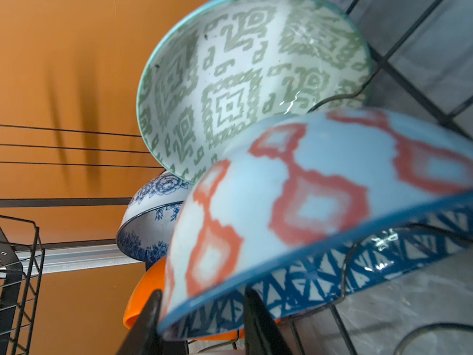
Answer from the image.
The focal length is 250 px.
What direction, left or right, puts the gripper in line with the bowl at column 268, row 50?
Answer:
right
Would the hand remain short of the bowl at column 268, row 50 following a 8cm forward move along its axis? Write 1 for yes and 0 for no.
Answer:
1
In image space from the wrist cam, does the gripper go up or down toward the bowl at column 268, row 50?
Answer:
up
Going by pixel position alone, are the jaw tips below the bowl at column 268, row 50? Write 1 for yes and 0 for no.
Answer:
1
